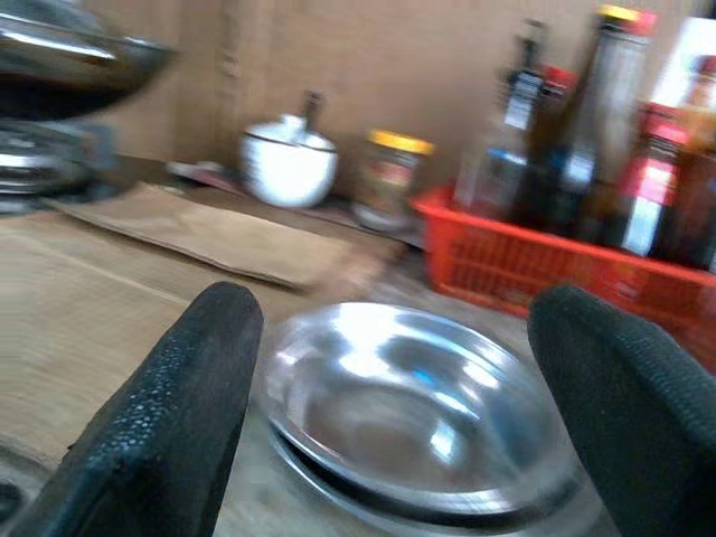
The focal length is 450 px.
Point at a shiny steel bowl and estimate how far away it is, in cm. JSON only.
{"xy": [401, 399], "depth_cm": 25.4}
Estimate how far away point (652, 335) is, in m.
0.07
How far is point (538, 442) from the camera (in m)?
0.19
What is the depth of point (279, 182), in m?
0.56
